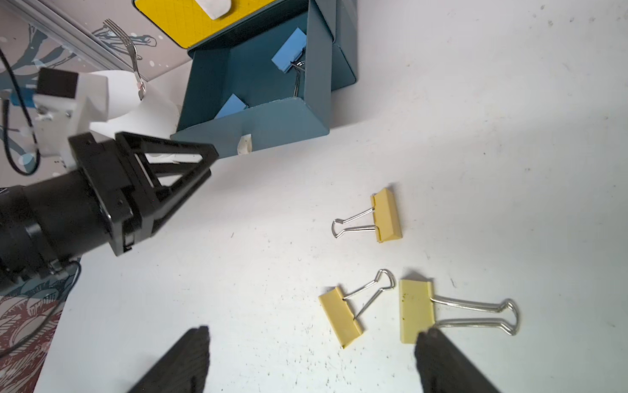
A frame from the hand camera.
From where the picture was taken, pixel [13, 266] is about 16.6 centimetres away.
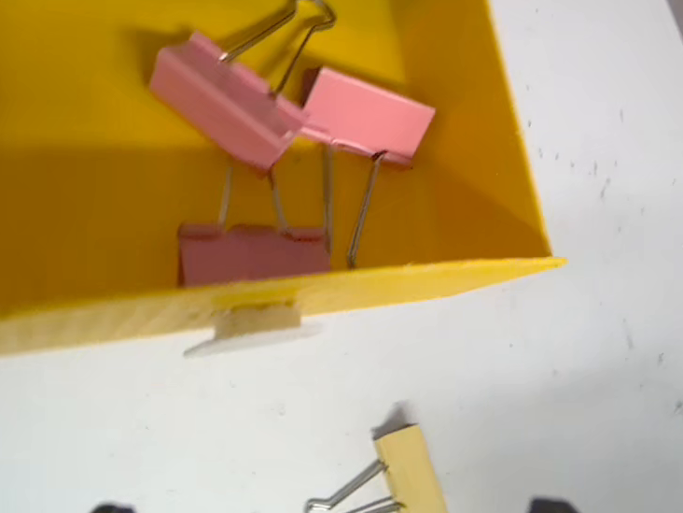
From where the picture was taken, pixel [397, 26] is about 26.5 centimetres away.
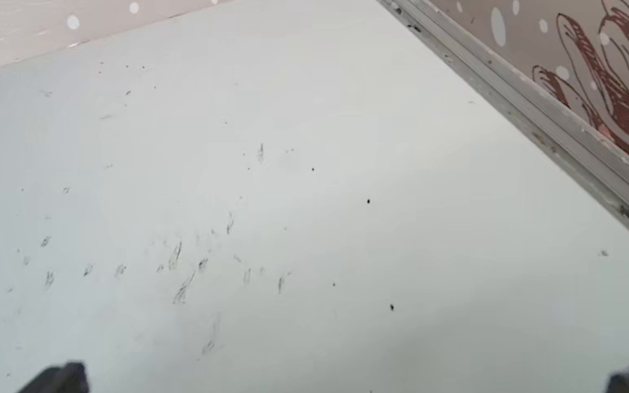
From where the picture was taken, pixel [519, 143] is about 30.6 centimetres away.
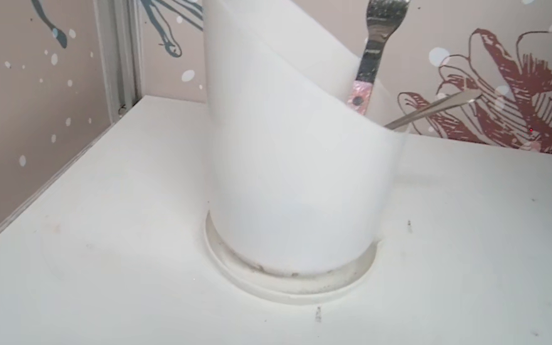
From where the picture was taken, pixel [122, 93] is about 52.1 centimetres away.
